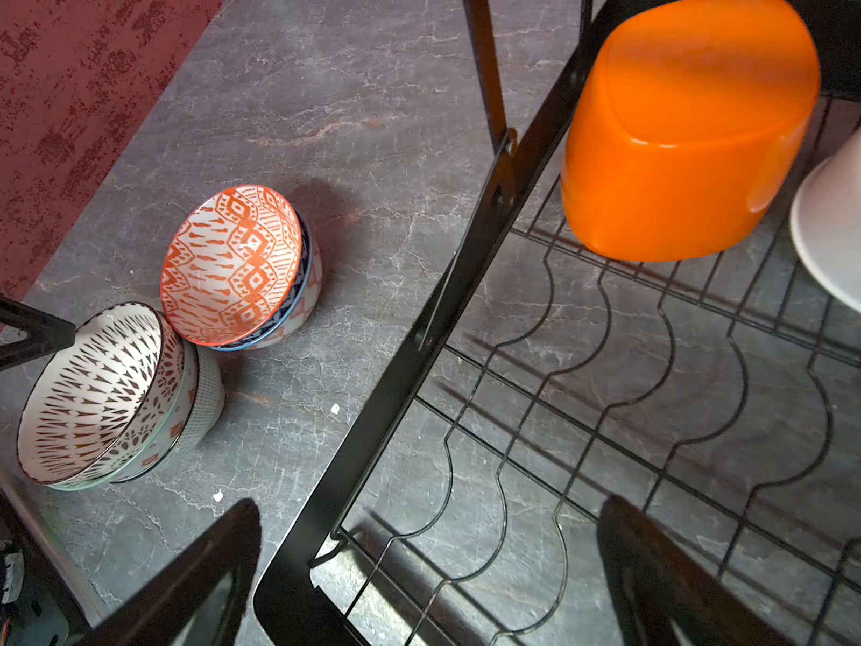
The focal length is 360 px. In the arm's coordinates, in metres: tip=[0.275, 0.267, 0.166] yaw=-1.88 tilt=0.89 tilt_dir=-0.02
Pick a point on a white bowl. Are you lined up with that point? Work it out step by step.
White bowl: at (852, 257)
Going straight down, the gripper lands at: (501, 489)
Offset right in the picture ≈ 0.179 m
Offset up in the picture ≈ 0.098 m
Picture right, in the arm's axes = (cos(yaw), sin(yaw)) = (cos(-1.88), sin(-1.88)) = (-0.304, -0.953)
Picture up, in the arm's axes = (-sin(yaw), cos(yaw)) = (0.953, -0.304)
Move = offset right × picture right + offset up × picture up = 0.179 × (-0.304, -0.953) + 0.098 × (0.953, -0.304) = (0.039, -0.200) m
Target = tip + move = (0.275, 0.267) + (0.039, -0.200) = (0.314, 0.067) m
Length of the move = √(0.039² + (-0.200)²) = 0.204 m
Lined up (within 0.02 m)? 0.204 ≥ 0.02, so no
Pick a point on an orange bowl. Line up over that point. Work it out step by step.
Orange bowl: at (234, 250)
Going straight down, the gripper lands at: (501, 489)
Offset right in the picture ≈ -0.202 m
Offset up in the picture ≈ 0.174 m
Picture right, in the arm's axes = (cos(yaw), sin(yaw)) = (cos(-1.88), sin(-1.88)) = (-0.304, -0.953)
Picture up, in the arm's axes = (-sin(yaw), cos(yaw)) = (0.953, -0.304)
Move = offset right × picture right + offset up × picture up = -0.202 × (-0.304, -0.953) + 0.174 × (0.953, -0.304) = (0.227, 0.140) m
Target = tip + move = (0.275, 0.267) + (0.227, 0.140) = (0.502, 0.407) m
Length of the move = √(0.227² + 0.140²) = 0.267 m
Lined up to begin with (within 0.02 m)? 0.267 ≥ 0.02, so no
